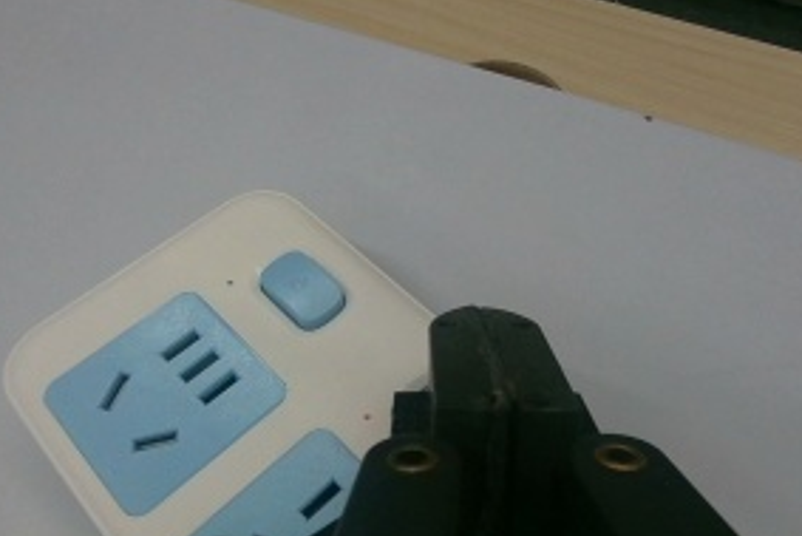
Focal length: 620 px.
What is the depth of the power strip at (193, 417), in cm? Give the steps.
Physical size ≈ 6.9 cm
Edges: (77, 495), (392, 284)
Size in the image = sqrt((392 - 77)^2 + (495 - 284)^2) = 379 px
Depth = focal length * physical size / size in the image = 620 * 6.9 / 379 = 11.3 cm
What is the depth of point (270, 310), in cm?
12.4
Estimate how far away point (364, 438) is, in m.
0.109
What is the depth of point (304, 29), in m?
0.226
